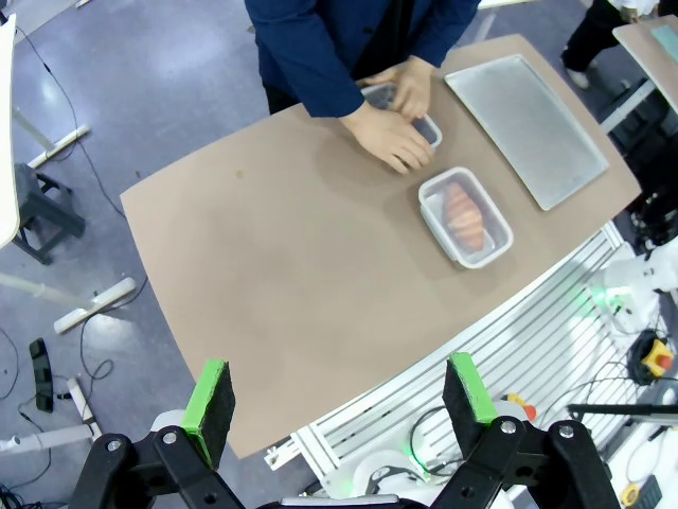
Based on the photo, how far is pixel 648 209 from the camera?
5.419 feet

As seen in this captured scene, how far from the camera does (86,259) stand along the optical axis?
160.7 centimetres

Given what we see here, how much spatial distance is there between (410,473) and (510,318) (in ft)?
1.462

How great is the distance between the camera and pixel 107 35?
195.4cm

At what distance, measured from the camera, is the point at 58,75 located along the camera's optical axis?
1853 millimetres

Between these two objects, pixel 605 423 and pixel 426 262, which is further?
pixel 605 423

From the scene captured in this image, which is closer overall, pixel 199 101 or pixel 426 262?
pixel 426 262

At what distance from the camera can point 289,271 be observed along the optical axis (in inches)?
28.17

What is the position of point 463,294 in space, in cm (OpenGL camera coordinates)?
(24.4, -6.6, -72.3)

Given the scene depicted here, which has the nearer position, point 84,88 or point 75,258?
point 75,258

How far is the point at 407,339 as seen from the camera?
693 millimetres

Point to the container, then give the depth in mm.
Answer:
[464, 216], 719 mm

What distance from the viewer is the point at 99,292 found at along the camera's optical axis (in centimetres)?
157.2

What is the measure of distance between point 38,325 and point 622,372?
2.410 m

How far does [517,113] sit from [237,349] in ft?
2.786

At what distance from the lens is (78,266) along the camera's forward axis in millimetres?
1596

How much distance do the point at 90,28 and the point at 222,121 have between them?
5.013 feet

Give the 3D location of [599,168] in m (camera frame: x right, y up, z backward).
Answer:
(0.686, 0.242, -0.830)
